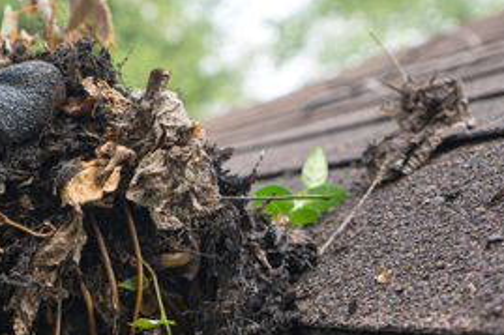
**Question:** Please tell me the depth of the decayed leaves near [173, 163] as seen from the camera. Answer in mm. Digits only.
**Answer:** 271

